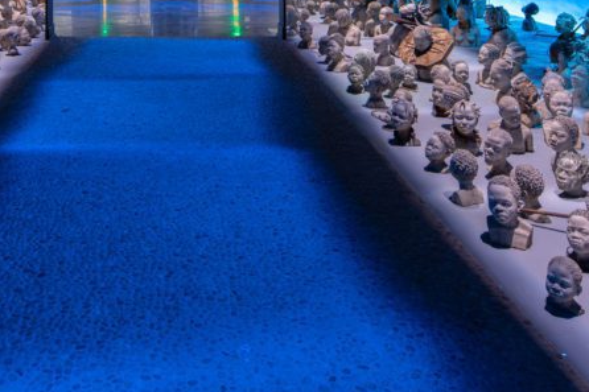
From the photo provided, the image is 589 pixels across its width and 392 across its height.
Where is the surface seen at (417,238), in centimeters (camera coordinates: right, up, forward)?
(45, -15, 347)

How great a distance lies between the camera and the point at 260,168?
14.3ft

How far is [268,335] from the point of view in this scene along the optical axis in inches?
102

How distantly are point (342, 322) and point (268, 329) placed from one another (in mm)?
225

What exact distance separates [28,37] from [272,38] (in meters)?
2.34

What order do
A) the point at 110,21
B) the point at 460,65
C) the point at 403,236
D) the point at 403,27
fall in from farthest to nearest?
the point at 110,21 → the point at 403,27 → the point at 460,65 → the point at 403,236

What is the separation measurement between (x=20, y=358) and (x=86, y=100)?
357cm

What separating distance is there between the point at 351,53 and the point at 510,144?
4121 mm

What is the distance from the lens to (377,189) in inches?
161

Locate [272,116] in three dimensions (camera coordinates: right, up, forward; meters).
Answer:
(-0.14, 0.48, 5.46)

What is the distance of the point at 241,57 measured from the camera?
24.8 feet

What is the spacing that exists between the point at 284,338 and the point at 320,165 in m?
1.95

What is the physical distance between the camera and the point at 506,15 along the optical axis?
28.3ft

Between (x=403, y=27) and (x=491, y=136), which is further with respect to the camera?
(x=403, y=27)

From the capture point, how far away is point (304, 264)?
317cm

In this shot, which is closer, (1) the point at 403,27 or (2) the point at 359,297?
(2) the point at 359,297

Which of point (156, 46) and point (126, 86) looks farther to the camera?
point (156, 46)

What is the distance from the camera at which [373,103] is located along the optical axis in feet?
18.9

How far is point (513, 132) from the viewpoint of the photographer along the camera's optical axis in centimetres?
463

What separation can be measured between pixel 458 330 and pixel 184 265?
944 mm

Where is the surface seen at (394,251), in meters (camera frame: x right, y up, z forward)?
(0.35, -0.20, 3.33)

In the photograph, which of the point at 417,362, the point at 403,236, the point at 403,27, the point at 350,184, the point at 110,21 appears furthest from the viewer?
the point at 110,21

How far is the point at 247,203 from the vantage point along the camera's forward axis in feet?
12.5
